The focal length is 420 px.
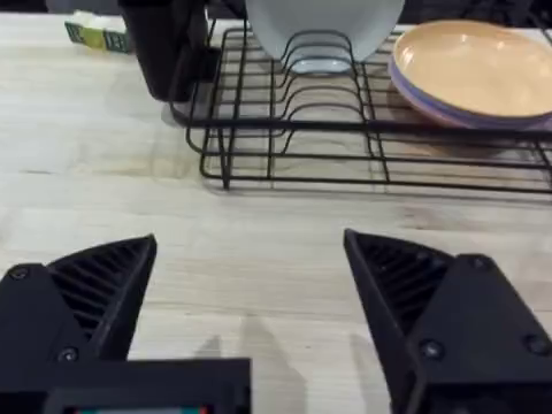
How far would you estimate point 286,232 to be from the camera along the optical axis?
37.7 cm

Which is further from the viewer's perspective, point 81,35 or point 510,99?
point 81,35

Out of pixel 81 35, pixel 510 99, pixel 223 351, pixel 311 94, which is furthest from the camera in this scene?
pixel 81 35

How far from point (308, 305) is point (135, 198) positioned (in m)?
0.190

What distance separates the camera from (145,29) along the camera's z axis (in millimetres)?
360

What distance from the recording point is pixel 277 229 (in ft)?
1.240

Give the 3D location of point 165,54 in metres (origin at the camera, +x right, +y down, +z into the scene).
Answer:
(-0.103, -0.141, 0.380)

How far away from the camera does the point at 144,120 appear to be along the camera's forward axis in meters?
0.460

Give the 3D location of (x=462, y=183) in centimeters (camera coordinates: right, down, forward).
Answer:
(18.1, -2.3, 42.4)

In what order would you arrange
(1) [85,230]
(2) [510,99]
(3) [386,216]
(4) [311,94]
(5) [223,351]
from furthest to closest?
(4) [311,94]
(2) [510,99]
(3) [386,216]
(1) [85,230]
(5) [223,351]

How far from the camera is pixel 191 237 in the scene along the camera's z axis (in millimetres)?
368

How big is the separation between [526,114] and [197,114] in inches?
12.53

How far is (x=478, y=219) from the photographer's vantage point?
1.304 ft

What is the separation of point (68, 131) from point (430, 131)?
364mm

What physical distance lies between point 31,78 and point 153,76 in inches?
8.42

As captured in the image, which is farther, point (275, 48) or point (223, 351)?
point (275, 48)

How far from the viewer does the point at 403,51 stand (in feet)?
1.552

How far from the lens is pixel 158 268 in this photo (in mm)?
347

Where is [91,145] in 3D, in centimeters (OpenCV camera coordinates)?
(-19.6, -6.5, 43.1)

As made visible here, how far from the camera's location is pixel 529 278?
1.186 feet

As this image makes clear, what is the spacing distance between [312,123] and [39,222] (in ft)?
0.849

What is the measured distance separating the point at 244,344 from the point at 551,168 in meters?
0.332

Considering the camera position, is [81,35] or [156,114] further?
[81,35]
